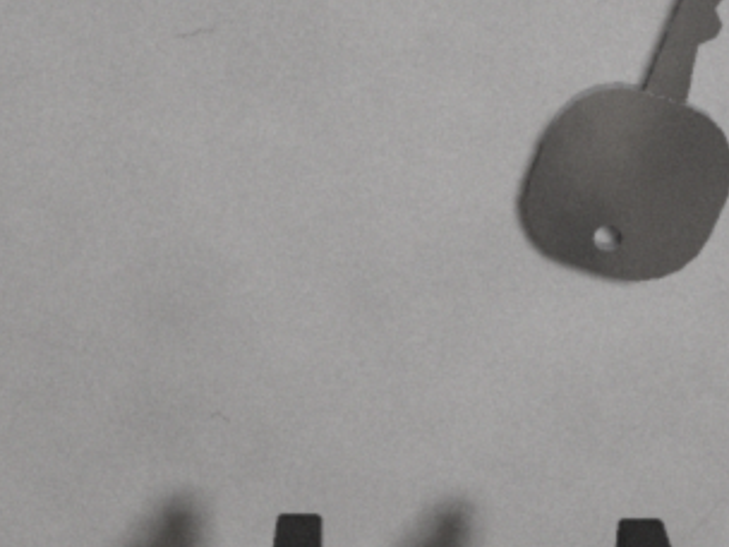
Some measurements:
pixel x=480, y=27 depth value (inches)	7.7
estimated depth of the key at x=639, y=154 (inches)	7.8
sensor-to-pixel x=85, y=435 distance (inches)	8.9
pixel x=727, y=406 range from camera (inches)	8.5
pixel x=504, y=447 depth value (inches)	8.7
